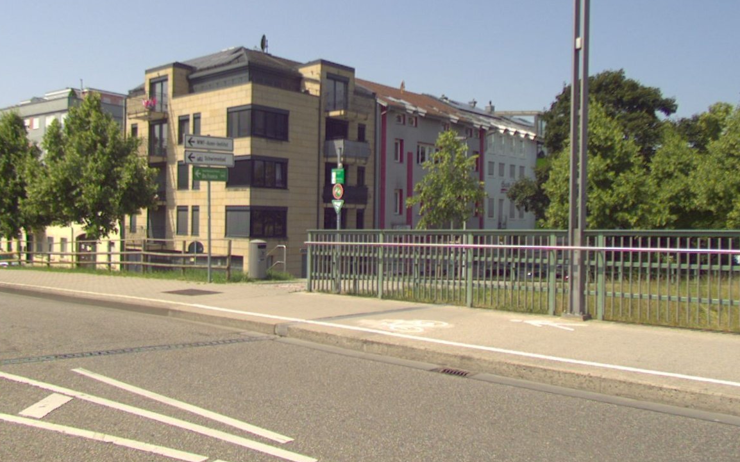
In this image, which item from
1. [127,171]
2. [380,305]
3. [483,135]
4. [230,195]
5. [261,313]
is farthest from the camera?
[483,135]

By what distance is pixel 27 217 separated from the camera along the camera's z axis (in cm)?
2776

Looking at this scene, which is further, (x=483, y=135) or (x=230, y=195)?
(x=483, y=135)

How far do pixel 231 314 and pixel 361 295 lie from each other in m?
4.10

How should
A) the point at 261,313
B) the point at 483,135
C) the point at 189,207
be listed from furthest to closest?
the point at 483,135 > the point at 189,207 > the point at 261,313

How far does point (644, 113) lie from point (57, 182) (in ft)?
112

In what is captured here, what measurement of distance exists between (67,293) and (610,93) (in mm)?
37740

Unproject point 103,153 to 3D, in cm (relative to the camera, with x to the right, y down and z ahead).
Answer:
(-1018, -288, 2340)

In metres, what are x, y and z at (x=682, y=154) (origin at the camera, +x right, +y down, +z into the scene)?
(16.44, -4.02, 35.96)

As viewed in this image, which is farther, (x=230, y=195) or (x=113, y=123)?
(x=230, y=195)

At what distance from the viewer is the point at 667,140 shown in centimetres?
3656

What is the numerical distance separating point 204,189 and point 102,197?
1385cm

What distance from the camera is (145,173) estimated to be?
24.9 meters

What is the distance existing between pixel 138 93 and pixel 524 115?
36.1 metres

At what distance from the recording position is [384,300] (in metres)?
12.2

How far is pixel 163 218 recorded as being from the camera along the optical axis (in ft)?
128

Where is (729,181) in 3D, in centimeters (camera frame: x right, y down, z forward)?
(1396, -192, 2677)

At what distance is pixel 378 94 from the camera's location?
46.7m

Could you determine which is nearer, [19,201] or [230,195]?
[19,201]

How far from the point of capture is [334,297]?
12.9 meters

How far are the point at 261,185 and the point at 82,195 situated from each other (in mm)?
12767

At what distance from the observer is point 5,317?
10451 millimetres

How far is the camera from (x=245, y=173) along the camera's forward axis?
112 ft
